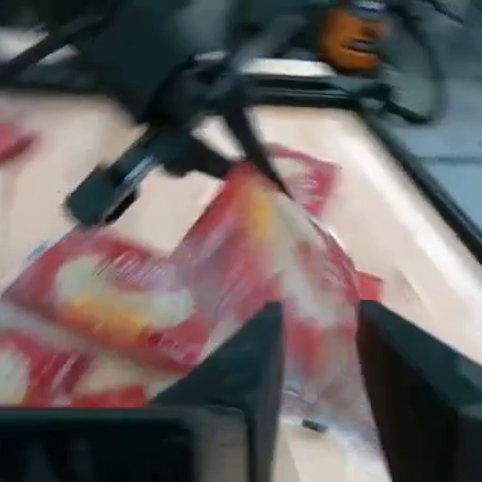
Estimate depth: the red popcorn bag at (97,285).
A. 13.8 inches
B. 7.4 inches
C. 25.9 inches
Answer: A
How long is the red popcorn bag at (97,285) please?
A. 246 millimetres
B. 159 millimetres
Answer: B
